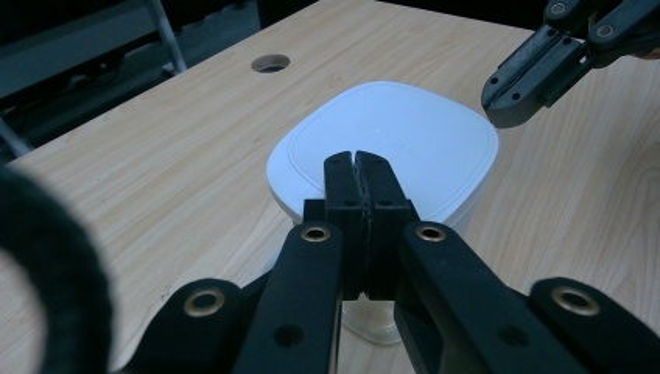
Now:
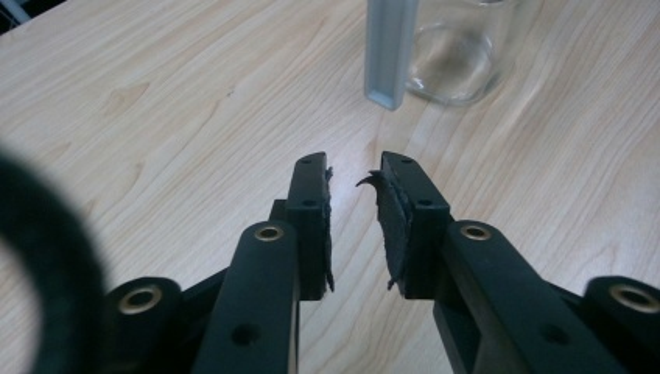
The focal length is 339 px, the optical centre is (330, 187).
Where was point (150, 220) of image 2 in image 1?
out of view
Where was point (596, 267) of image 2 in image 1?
out of view
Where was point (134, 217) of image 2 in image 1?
out of view
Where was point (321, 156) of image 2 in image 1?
on the gripper
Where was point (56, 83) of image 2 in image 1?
out of view
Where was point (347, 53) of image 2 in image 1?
hidden
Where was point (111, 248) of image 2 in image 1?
out of view
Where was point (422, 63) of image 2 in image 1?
hidden
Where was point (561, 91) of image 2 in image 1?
hidden
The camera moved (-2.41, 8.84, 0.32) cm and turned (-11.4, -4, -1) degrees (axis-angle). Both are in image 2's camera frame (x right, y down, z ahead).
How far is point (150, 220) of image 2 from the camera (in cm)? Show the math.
In image 1: out of view, so can't triangulate
Depth by eye ≈ 18.6 cm
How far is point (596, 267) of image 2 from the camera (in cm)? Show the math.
In image 1: out of view, so can't triangulate
Depth by eye ≈ 14.9 cm
